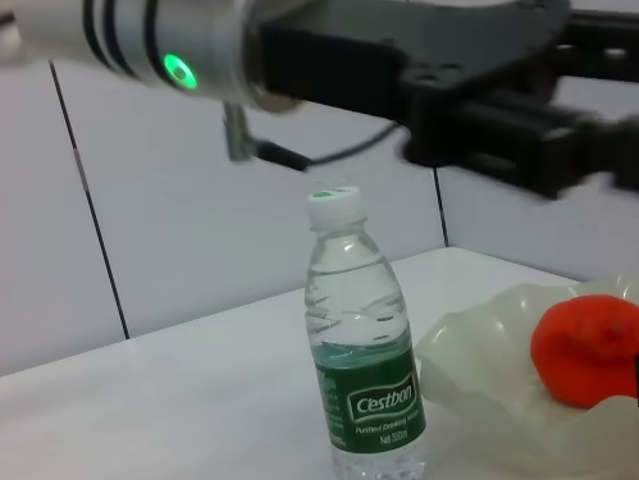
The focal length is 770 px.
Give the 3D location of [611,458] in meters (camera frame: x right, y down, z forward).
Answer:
(0.157, 0.118, 0.420)

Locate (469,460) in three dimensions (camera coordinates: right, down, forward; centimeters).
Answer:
(9.2, 13.6, 47.9)

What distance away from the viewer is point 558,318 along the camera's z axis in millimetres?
513

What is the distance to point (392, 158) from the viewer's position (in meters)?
0.944

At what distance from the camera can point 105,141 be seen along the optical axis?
0.835 metres

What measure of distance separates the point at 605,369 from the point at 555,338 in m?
0.037

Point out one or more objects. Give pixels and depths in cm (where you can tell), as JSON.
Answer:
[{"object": "clear plate", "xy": [492, 365]}, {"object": "orange", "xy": [601, 334], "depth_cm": 48.2}, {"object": "bottle", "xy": [365, 378], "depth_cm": 43.8}]

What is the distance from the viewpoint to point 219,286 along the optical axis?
2.962ft

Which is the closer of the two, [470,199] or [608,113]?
[608,113]

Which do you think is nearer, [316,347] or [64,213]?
[316,347]

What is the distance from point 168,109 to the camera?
84.9 centimetres

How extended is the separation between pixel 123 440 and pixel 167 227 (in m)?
0.319

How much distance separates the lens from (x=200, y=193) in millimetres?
878

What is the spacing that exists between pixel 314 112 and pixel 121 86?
21.8cm

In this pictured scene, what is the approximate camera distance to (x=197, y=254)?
88.9 centimetres

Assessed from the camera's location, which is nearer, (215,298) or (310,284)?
(310,284)

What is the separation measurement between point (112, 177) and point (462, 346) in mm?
463

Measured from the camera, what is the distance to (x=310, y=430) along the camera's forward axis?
56.0cm
